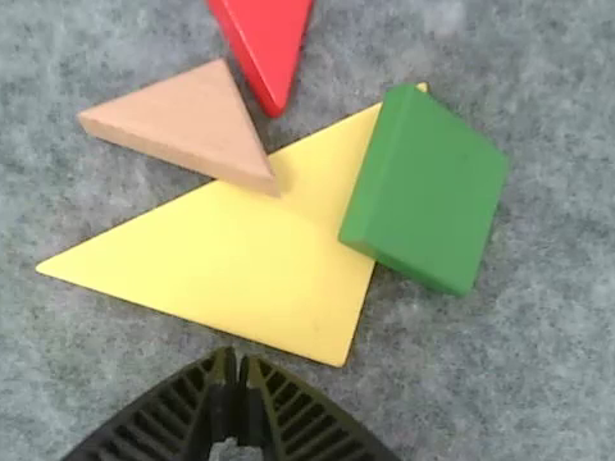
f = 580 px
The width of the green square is 3.3 cm.
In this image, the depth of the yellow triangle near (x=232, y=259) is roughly 12.7 cm.
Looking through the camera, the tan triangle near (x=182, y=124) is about 12.2 cm away.
